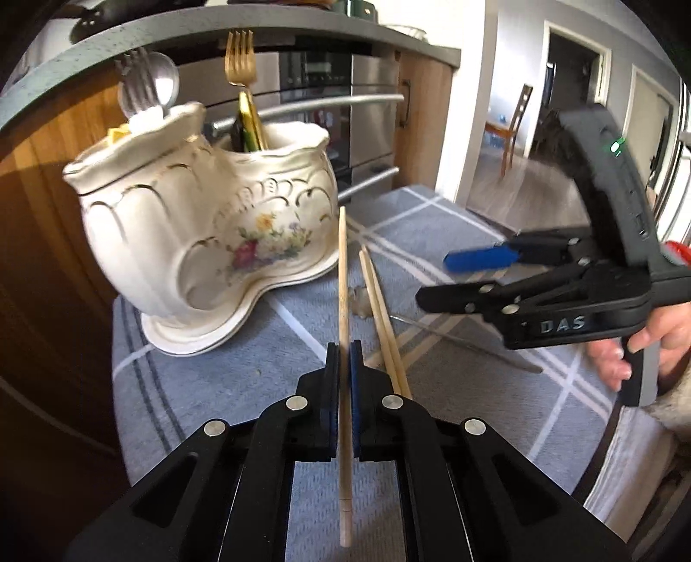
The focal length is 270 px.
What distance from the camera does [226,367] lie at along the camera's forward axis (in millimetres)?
168

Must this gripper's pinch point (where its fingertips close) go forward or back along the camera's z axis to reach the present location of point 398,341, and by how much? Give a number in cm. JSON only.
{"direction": "forward", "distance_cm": 5.8}

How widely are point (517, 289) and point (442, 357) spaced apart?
83mm

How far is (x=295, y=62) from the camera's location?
0.336 meters

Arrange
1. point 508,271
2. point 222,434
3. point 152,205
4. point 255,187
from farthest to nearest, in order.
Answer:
point 508,271
point 255,187
point 152,205
point 222,434

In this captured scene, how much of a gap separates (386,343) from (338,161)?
515 mm

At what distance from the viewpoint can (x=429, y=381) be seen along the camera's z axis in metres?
0.166

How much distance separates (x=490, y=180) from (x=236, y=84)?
2126 mm

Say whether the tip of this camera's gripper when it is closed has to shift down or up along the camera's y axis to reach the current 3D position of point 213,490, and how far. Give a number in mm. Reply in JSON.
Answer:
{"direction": "down", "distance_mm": 16}

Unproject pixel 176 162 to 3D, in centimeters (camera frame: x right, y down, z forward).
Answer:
(-7.6, -5.6, 9.3)

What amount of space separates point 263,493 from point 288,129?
0.216m

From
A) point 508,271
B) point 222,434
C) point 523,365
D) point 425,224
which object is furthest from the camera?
point 425,224

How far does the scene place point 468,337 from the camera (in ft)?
0.623

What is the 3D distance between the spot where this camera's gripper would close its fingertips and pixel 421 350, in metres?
0.077

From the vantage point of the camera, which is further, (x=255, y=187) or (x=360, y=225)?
(x=360, y=225)

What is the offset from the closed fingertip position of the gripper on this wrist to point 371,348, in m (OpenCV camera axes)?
(0.018, 0.010, 0.053)

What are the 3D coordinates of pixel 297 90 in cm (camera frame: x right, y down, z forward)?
(-8.7, -35.1, 37.9)

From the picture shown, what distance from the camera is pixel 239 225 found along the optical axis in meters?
0.140

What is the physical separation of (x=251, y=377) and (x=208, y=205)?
0.113m

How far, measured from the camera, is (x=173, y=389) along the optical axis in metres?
0.151

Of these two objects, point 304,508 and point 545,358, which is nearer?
point 304,508

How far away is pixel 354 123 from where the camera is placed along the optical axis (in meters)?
0.535

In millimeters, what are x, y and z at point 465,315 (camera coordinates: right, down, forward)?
(100, 25, 205)

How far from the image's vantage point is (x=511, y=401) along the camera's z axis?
15.0cm

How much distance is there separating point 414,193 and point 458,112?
33.38 inches

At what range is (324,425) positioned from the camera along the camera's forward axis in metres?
0.073

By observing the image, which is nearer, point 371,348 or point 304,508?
point 304,508
